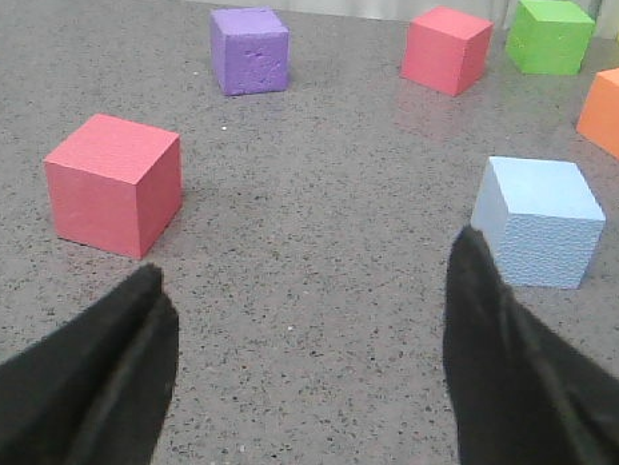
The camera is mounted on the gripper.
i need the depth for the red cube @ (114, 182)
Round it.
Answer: Close to 0.39 metres.
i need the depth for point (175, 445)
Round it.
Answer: Close to 0.33 metres.
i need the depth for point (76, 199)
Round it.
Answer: Close to 0.40 metres.
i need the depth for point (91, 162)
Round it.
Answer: Close to 0.39 metres.
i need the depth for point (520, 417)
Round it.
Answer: Close to 0.09 metres.
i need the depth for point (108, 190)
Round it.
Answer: Close to 0.39 metres.
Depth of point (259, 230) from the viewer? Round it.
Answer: I'd estimate 0.45 metres.
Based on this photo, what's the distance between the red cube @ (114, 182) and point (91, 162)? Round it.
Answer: Estimated: 0.02 metres.
